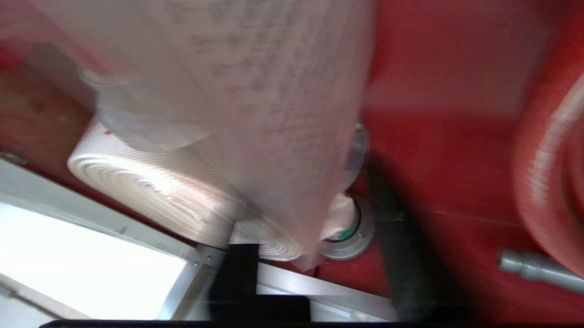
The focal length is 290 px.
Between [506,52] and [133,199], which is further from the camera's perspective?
[133,199]

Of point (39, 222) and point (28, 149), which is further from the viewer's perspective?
point (39, 222)

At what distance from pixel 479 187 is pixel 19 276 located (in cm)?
88.4

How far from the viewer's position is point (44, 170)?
0.264 m

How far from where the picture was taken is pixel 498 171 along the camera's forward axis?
31.3 centimetres

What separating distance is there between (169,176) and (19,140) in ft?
0.453

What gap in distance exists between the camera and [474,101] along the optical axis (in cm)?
23.4

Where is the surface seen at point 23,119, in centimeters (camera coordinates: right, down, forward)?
(-22.5, -3.6, 24.7)

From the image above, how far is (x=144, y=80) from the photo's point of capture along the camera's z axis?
0.458 ft

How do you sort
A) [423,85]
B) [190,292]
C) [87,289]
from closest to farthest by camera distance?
1. [423,85]
2. [190,292]
3. [87,289]

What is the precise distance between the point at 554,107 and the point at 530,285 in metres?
0.378

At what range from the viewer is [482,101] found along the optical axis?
232 mm

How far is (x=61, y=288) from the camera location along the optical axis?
592 millimetres

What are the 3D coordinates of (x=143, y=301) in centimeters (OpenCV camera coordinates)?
(-26.7, 24.9, 52.9)

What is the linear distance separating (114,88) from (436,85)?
0.699 feet

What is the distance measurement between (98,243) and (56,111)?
0.452 meters

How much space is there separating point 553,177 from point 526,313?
1.111 ft

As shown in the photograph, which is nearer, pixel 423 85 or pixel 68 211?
pixel 423 85

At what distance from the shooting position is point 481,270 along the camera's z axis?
388 millimetres

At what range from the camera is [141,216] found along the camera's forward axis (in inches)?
14.38

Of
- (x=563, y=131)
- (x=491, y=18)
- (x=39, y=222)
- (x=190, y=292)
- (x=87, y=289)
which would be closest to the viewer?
(x=563, y=131)

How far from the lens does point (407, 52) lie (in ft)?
0.658

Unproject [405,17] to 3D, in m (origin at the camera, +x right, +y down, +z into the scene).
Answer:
(0.068, -0.088, 0.178)
